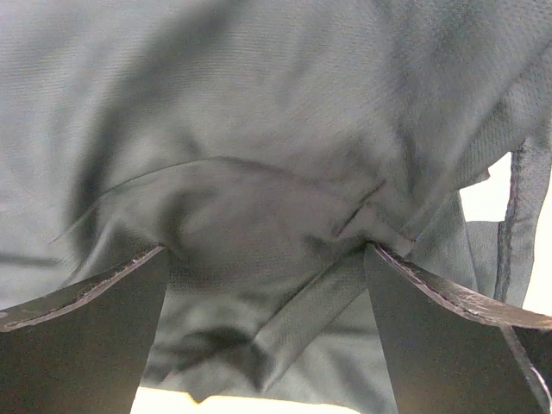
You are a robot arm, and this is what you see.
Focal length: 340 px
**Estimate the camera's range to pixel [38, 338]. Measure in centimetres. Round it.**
7 cm

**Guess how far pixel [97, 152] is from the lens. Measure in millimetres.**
147 mm

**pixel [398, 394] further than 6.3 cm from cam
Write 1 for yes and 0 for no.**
1

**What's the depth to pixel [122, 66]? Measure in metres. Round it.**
0.13 m

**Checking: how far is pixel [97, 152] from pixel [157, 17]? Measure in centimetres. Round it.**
6 cm

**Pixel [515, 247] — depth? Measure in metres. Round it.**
0.15 m

